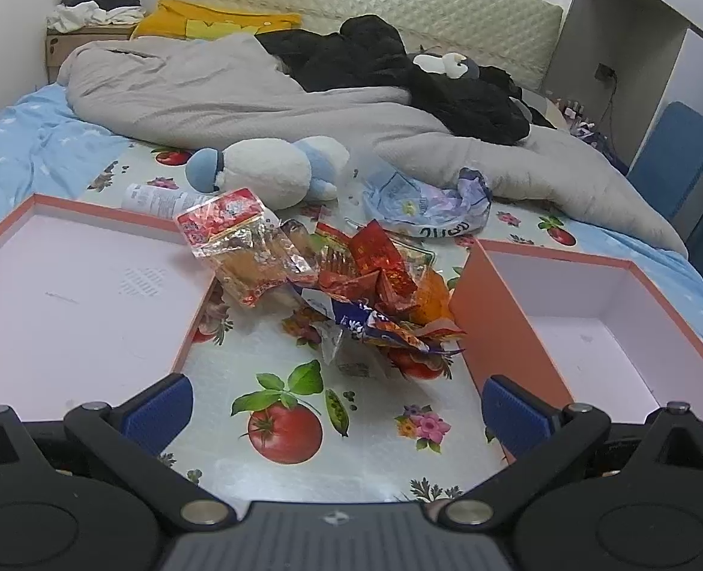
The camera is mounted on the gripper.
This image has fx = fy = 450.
Query: Please report the distance between the lens and pixel (x=229, y=266).
[A] 84.3 centimetres
[B] 50.4 centimetres
Result: [B] 50.4 centimetres
Query: How far is pixel (x=561, y=102) from me, looking through this camera?
[A] 393.0 centimetres
[B] 201.4 centimetres
Result: [B] 201.4 centimetres
Query: Find out if pixel (x=409, y=75) is farther than 68 centimetres from the camera
[A] No
[B] Yes
Result: [B] Yes
Query: If I'm looking through this camera, how far away is pixel (x=149, y=83)?
[A] 137.6 centimetres
[B] 87.7 centimetres
[C] 55.8 centimetres
Result: [B] 87.7 centimetres
Query: Measure the straight-line distance from pixel (x=149, y=83) to pixel (x=473, y=457).
[A] 56.8 centimetres
[B] 166.5 centimetres
[C] 97.3 centimetres
Result: [C] 97.3 centimetres
Query: What distance is pixel (x=208, y=138) from the camera at?
[A] 163.0 centimetres
[B] 777.0 centimetres
[C] 74.6 centimetres
[D] 355.8 centimetres
Result: [C] 74.6 centimetres
Query: For this photo, is pixel (x=473, y=457) or pixel (x=582, y=292) closer to the camera?
[A] pixel (x=582, y=292)
[B] pixel (x=473, y=457)
Result: [B] pixel (x=473, y=457)
Query: how far is it pixel (x=208, y=138) to pixel (x=582, y=292)
[A] 67.8 centimetres
[B] 36.6 centimetres
Result: [A] 67.8 centimetres
